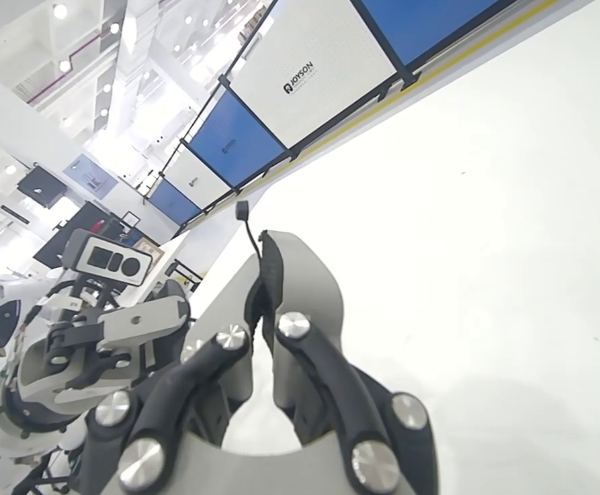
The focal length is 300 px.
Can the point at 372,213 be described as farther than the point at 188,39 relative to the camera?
No

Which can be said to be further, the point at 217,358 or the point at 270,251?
the point at 270,251

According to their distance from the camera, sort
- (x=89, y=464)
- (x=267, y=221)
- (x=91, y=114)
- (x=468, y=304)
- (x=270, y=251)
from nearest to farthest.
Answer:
(x=89, y=464)
(x=270, y=251)
(x=468, y=304)
(x=267, y=221)
(x=91, y=114)

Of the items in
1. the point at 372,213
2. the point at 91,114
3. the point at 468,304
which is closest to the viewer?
the point at 468,304

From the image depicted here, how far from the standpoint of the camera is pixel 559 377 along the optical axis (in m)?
0.15

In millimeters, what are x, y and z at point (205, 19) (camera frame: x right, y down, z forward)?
(-1522, -3646, 4786)

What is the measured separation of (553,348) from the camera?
0.16 m

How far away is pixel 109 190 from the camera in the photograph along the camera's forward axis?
3.09m

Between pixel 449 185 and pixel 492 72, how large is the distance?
0.20m

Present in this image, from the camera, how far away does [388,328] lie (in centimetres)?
24.9

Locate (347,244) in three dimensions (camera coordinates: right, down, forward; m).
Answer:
(0.055, -0.004, 0.366)

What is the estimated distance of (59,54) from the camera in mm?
3659

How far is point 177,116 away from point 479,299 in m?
5.72

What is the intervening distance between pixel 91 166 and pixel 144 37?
8.685ft

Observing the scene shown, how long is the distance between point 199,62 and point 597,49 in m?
5.80

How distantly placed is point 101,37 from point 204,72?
1.47 metres

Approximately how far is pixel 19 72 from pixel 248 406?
4.89 meters

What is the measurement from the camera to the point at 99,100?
454.6 cm

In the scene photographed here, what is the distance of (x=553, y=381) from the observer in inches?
6.08

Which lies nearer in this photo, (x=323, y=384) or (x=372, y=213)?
(x=323, y=384)

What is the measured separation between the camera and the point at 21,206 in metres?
3.39

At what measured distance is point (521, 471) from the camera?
140mm

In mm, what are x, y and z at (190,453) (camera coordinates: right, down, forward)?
(-23, 42, 60)
